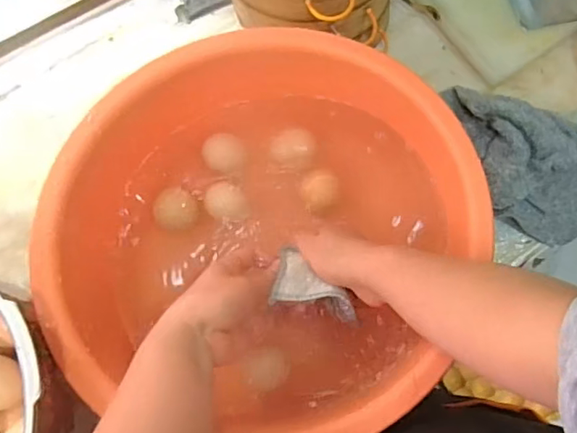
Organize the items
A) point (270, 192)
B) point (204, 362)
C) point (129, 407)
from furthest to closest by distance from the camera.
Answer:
point (270, 192) → point (204, 362) → point (129, 407)

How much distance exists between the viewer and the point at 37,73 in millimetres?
675

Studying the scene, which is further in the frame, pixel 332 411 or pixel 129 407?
pixel 332 411

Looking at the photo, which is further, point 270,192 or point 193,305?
point 270,192

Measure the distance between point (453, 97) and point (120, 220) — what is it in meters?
0.368

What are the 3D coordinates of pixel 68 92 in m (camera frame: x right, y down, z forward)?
(-0.233, -0.137, 0.662)

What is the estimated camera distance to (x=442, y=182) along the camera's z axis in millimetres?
472

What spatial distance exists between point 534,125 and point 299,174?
25.4cm

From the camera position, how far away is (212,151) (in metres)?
0.568

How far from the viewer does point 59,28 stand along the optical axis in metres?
0.698

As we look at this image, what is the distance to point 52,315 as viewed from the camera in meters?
0.452

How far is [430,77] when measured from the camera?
622 millimetres

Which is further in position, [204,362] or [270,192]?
[270,192]

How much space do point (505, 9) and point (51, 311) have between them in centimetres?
56.7

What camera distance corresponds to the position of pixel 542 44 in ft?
1.963

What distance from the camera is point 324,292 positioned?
1.515ft

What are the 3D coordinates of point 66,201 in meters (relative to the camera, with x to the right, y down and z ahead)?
(-0.171, -0.012, 0.482)

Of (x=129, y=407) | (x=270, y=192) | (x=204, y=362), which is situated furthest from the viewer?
(x=270, y=192)

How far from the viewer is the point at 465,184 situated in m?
0.441

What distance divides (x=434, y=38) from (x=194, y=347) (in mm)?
447

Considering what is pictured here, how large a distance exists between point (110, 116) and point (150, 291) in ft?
0.531

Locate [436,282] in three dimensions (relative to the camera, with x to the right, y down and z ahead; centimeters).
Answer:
(10.3, 4.5, 36.2)

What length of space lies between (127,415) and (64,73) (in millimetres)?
444
